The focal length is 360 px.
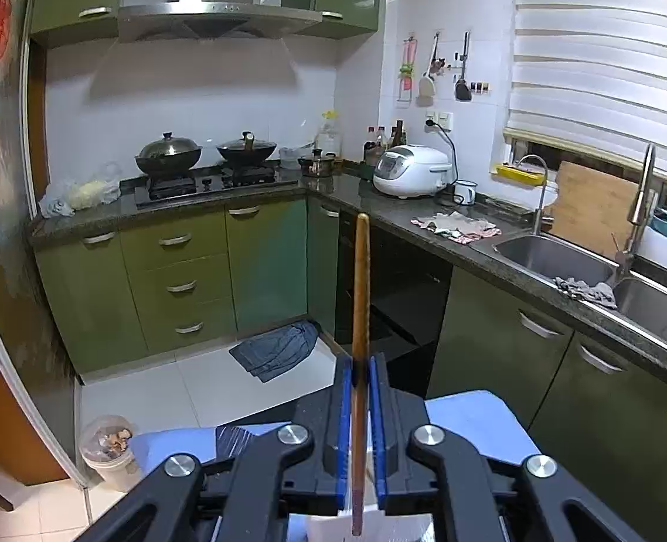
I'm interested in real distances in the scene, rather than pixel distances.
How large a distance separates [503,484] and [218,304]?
5.593ft

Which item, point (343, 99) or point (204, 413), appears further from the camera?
point (343, 99)

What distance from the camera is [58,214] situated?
1247 millimetres

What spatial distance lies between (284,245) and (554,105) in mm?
1368

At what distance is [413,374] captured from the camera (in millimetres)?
1267

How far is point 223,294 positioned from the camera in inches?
64.88

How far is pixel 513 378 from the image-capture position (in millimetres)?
864

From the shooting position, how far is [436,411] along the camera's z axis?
1.786ft

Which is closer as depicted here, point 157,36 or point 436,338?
point 436,338

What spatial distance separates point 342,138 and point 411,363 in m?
1.444

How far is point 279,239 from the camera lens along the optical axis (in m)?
1.689

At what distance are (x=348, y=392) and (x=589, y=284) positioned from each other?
1.004 metres

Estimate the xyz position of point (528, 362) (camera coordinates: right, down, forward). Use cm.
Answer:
(50.2, 23.9, 81.5)

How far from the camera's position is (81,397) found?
52.82 inches

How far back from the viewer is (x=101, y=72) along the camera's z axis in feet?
4.420

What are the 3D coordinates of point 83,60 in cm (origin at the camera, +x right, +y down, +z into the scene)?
(-128.8, -105.9, 126.1)

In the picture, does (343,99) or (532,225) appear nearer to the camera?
(532,225)

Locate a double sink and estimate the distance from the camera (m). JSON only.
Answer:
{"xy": [596, 273], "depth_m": 0.876}

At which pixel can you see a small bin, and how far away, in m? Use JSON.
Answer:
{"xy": [107, 449], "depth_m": 0.971}

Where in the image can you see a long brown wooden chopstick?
(360,291)
